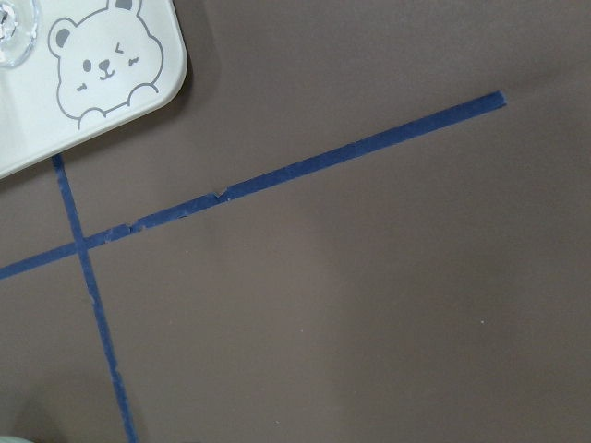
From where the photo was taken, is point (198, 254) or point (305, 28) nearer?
point (305, 28)

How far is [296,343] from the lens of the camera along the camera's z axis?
295 mm

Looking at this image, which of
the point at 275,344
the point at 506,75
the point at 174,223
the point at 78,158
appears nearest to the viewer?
the point at 506,75

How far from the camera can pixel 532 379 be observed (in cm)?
25.2

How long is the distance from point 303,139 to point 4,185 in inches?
10.71

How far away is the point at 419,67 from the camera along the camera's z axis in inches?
10.38

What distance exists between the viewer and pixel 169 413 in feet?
1.08

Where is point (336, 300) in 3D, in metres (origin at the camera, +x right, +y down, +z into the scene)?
(0.027, 0.054, 0.286)

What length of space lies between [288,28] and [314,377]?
0.782 feet

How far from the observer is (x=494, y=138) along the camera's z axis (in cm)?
25.3

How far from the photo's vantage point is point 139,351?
0.33m

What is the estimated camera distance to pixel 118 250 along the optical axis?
336mm

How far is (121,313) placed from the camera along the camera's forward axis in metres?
0.34

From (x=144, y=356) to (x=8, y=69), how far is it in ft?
0.88

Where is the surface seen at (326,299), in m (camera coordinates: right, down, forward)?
(0.020, 0.054, 0.288)

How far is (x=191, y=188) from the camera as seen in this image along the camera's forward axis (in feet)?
1.03

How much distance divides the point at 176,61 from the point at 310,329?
213 millimetres

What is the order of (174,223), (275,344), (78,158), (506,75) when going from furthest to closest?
(78,158) > (174,223) > (275,344) > (506,75)

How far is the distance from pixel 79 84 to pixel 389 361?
312 mm

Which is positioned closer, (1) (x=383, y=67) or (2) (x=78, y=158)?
(1) (x=383, y=67)

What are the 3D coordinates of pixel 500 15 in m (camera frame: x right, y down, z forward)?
(0.119, -0.120, 0.249)

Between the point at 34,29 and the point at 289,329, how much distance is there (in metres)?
0.32

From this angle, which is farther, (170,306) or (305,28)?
(170,306)
